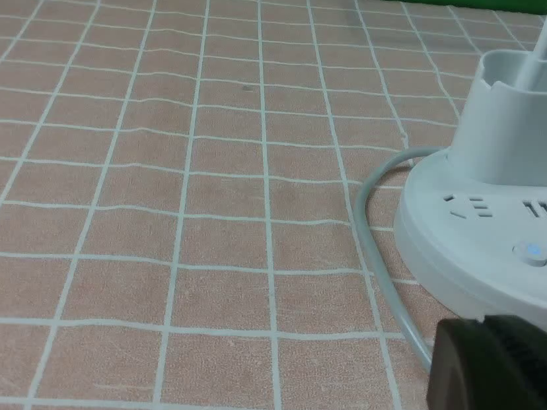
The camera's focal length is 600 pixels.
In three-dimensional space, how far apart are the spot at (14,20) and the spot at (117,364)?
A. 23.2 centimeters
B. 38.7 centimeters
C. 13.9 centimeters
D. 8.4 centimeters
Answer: B.
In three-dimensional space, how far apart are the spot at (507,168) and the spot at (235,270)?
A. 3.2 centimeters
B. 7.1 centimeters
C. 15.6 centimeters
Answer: C.
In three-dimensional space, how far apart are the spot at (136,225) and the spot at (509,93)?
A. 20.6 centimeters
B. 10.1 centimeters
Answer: A.
